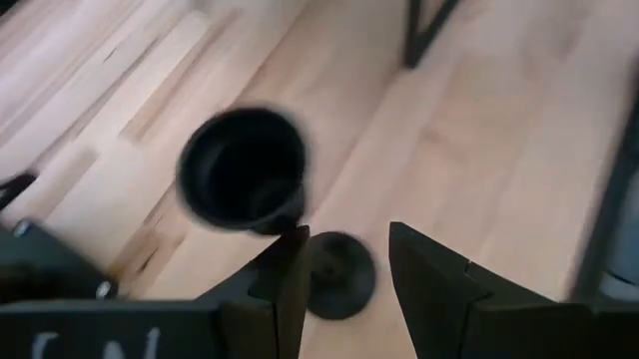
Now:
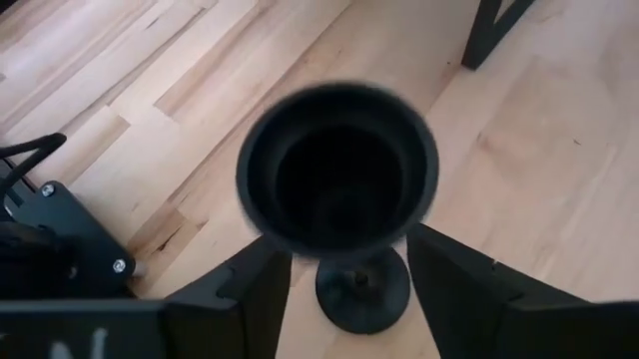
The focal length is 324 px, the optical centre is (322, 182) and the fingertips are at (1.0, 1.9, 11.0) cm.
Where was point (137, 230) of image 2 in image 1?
[116, 255]
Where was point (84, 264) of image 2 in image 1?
[67, 294]
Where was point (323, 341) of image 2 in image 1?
[308, 329]
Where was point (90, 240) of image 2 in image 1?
[69, 271]
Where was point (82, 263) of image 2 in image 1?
[65, 293]
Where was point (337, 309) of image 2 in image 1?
[312, 300]
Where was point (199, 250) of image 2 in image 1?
[180, 263]
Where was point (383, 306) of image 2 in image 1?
[351, 292]
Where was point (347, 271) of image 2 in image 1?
[317, 263]
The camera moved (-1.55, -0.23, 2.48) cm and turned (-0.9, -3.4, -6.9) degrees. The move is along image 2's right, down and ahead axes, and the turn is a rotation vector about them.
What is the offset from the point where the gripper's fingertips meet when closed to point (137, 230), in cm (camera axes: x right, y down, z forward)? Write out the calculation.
In image 1: (116, 255)
Lens distortion: small
With the camera's turn undone = (116, 255) rotated by (0.9, 3.4, 6.9) degrees = (136, 224)
Parallax in y = 224 - 230 = -6 px, too small to triangulate
Estimated depth ≈ 28.6 cm
Right of the camera ≈ -16.5 cm
Down from the camera ≈ 4.3 cm
From the fingertips = (right, down, depth) - fingertips = (-16.5, 4.3, 28.6) - (1.0, 1.9, 11.0) = (-17.5, 2.4, 17.6) cm
Is that point where the fingertips would close? no
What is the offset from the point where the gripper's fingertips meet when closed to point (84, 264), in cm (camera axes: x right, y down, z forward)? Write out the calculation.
In image 1: (67, 294)
Lens distortion: small
With the camera's turn undone = (67, 294) rotated by (0.9, 3.4, 6.9) degrees = (87, 255)
Parallax in y = 255 - 264 = -9 px, too small to triangulate
Estimated depth ≈ 25.4 cm
Right of the camera ≈ -18.9 cm
Down from the camera ≈ 6.6 cm
From the fingertips = (right, down, depth) - fingertips = (-18.9, 6.6, 25.4) - (1.0, 1.9, 11.0) = (-19.9, 4.7, 14.4) cm
Is that point where the fingertips would close? no
